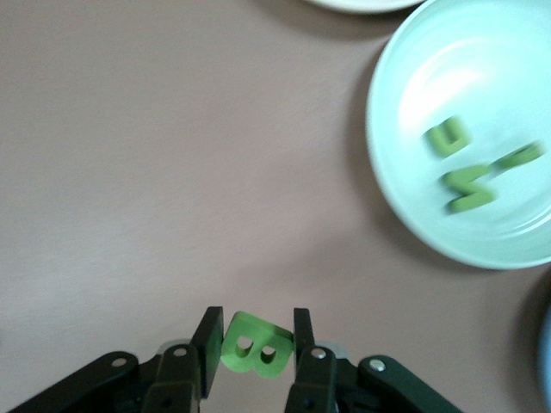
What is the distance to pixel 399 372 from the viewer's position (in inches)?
4.13

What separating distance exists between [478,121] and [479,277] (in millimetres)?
116

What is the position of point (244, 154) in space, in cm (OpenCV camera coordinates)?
(-2.4, -4.0, 23.8)

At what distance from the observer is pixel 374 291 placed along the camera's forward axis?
244 millimetres

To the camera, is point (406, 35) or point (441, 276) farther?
point (441, 276)

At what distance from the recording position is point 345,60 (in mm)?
242

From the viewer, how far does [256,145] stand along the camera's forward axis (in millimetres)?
239

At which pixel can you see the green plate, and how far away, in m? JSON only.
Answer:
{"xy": [412, 104], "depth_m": 0.240}

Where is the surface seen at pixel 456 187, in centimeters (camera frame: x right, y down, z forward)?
(12.9, -1.7, 23.9)

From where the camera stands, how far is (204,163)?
0.237 metres

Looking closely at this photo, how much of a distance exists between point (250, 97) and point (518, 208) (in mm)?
213

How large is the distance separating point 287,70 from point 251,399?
239 mm

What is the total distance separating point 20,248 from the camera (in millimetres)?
230

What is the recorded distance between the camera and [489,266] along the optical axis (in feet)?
0.719

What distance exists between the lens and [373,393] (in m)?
0.102

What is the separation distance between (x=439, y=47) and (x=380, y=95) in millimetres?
62
